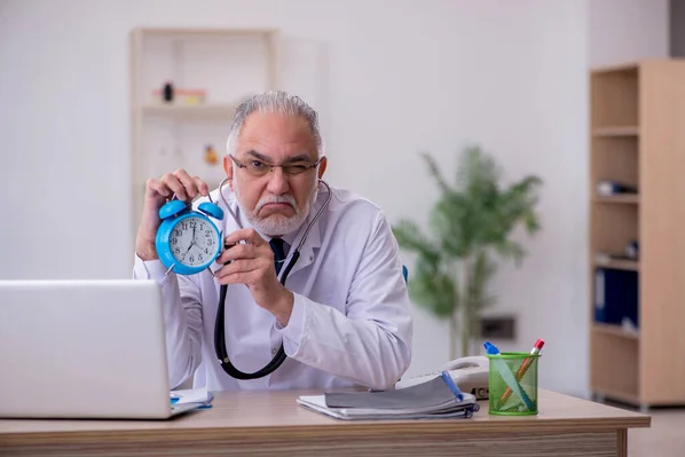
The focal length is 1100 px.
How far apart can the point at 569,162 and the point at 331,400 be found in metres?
5.00

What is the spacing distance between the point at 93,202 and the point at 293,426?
15.0ft

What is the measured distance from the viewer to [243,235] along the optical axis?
2.23 metres

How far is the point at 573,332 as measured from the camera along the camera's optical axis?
687cm

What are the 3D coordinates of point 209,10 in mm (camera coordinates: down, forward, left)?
(-1256, 6374, 770)

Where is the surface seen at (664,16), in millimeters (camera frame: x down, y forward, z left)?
(-1297, 6761, -1974)

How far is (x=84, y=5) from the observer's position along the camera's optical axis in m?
6.25

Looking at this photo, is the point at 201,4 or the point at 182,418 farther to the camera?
the point at 201,4

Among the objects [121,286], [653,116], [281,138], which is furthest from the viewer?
[653,116]

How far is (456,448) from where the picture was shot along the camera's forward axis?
6.66ft

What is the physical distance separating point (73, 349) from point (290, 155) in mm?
802

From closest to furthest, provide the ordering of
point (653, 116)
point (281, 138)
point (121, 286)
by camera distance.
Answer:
point (121, 286), point (281, 138), point (653, 116)

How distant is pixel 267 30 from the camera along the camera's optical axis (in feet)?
20.0

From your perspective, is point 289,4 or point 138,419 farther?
point 289,4

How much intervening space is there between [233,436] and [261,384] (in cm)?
67

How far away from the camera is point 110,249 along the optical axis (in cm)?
633

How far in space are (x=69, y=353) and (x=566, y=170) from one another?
5255 millimetres

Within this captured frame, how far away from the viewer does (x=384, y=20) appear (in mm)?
6570

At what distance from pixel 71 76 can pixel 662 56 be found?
353 cm

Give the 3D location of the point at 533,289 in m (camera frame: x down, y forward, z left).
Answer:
(0.38, 6.84, -1.18)

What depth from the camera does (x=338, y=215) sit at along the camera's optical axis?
2.74 metres

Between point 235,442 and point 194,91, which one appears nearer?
point 235,442

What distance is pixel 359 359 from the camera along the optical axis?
7.75ft
